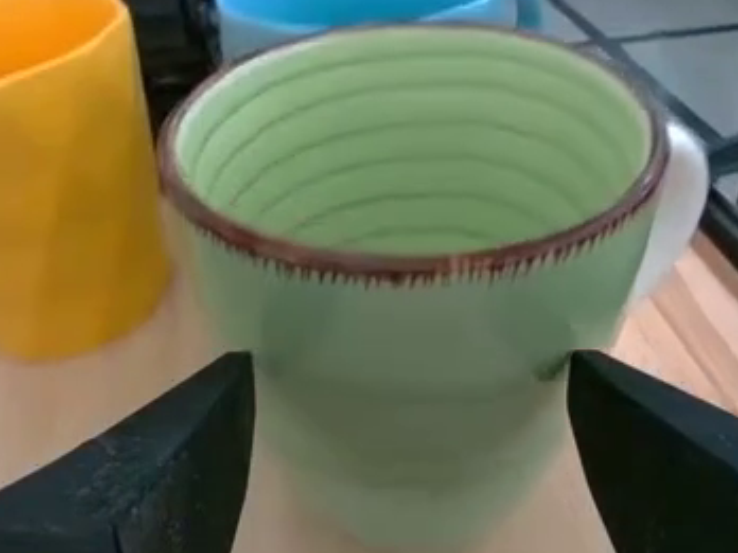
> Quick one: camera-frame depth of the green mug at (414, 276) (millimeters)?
92
